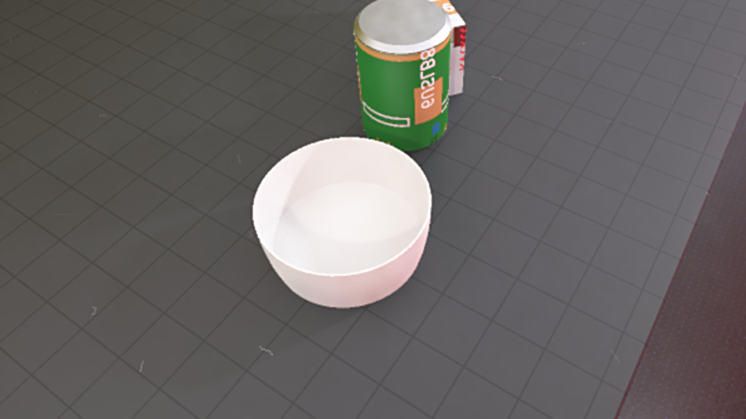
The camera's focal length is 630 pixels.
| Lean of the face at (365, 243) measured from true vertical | 90 degrees |
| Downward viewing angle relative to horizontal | 51 degrees |
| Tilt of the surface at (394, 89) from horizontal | 90 degrees |
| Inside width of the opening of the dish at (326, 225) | 4.7 inches |
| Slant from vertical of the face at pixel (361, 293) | 8 degrees |
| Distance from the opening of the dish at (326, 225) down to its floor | 1.7 inches |
